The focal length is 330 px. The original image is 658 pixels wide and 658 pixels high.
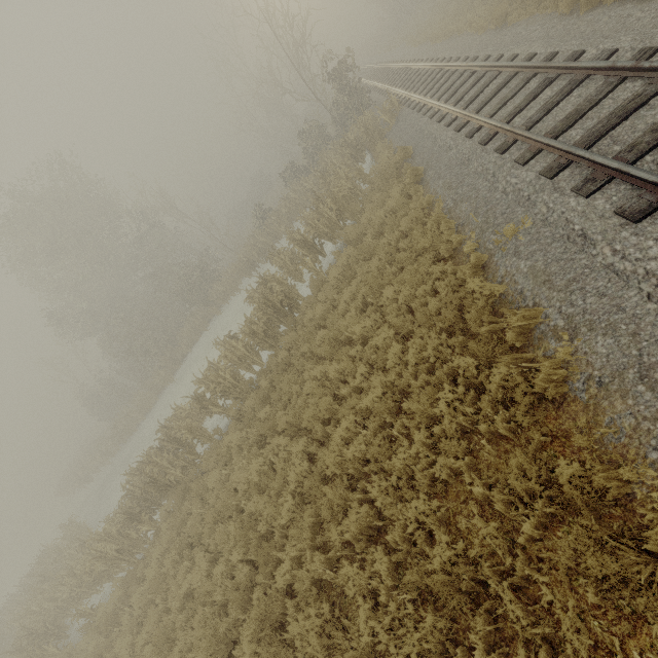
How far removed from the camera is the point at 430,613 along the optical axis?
13.5 feet

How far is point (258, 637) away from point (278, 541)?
1.57 metres

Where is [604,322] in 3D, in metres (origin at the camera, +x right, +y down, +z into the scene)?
(3.46, -0.08, 4.14)

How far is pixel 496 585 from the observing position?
12.4 feet

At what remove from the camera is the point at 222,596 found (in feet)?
24.2

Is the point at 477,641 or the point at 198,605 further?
the point at 198,605

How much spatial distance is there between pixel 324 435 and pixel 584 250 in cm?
619

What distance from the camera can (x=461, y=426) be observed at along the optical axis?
526 cm

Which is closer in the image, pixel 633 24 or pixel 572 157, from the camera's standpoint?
pixel 572 157

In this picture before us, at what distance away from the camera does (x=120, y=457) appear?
2850cm

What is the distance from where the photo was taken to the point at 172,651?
769 centimetres

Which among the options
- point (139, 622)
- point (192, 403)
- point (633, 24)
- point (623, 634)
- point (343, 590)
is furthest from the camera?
point (192, 403)

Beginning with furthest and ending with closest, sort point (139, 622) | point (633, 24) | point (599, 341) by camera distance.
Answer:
point (139, 622) > point (633, 24) > point (599, 341)

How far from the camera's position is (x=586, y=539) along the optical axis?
131 inches

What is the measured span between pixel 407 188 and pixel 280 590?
1144cm

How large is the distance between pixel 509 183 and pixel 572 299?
3519 millimetres

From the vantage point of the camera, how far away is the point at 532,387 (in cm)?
486

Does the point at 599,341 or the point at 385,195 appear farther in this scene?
the point at 385,195

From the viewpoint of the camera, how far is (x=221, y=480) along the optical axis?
10.5 m

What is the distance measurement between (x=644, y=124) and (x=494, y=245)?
2.61 meters

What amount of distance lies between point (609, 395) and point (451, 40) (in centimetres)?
2070
